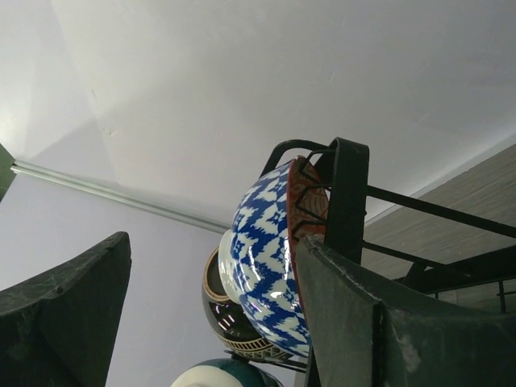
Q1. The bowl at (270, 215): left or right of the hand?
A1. right

